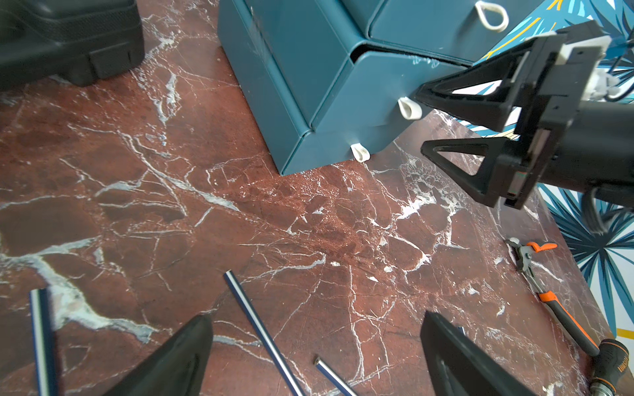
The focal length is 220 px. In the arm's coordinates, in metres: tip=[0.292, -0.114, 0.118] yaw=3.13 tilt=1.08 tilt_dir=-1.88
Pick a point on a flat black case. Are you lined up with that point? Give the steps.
Flat black case: pixel (68, 37)
Spot straight below the gripper: (251, 329)
Error right in the picture ≈ -0.168 m
Error up in the picture ≈ 0.167 m
Picture right, in the arm's axes = (cos(yaw), sin(yaw)) = (cos(3.13), sin(3.13)) = (-1.000, 0.012)
Picture up, in the arm's axes = (-sin(yaw), cos(yaw)) = (-0.012, -1.000)
Move = error right · picture right + error up · picture up = -0.168 · (-1.000, 0.012) + 0.167 · (-0.012, -1.000) = (0.166, -0.169) m
Goal = tip + move = (0.292, -0.114) + (0.166, -0.169) = (0.458, -0.283) m
Length of the move = √(0.166² + (-0.169)²) = 0.237 m
Lined up (within 0.02 m)? 0.237 ≥ 0.02, so no
